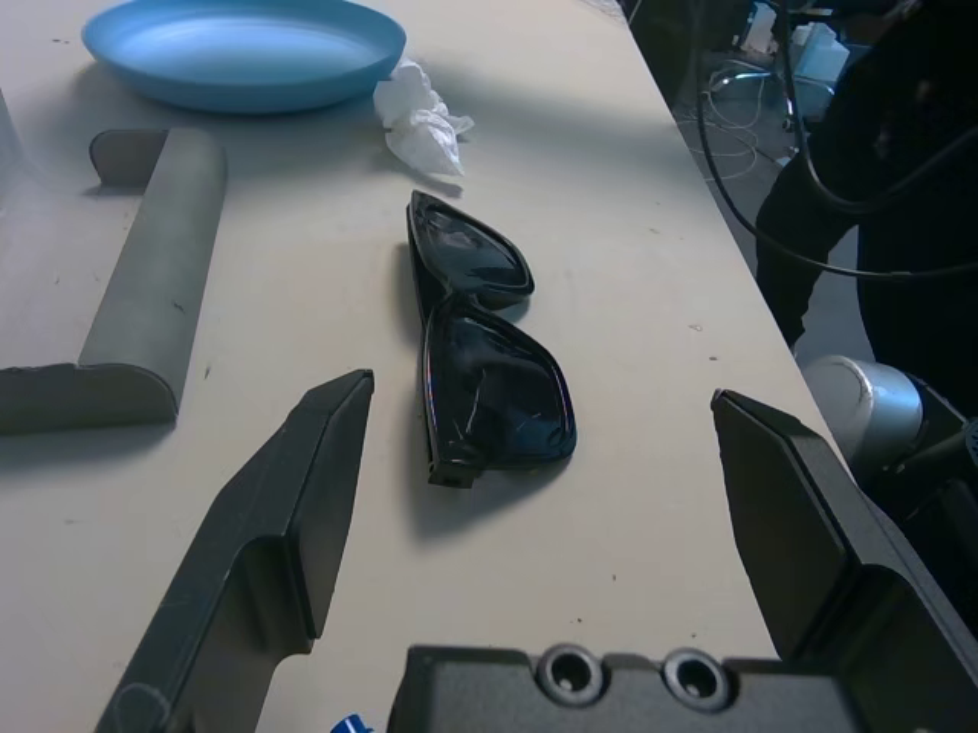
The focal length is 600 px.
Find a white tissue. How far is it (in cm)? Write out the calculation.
Position in the image: (422, 130)
Edge pixels: (395, 153), (444, 105)
Span in pixels = √((444 − 395)² + (153 − 105)²) = 69 px
Physical span ≈ 3.9 cm
Distance from the camera = focal length × physical span ÷ span in pixels = 600 × 3.9 ÷ 69 = 33.9 cm
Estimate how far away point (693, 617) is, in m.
0.16
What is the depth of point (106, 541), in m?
0.17
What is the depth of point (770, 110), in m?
2.55
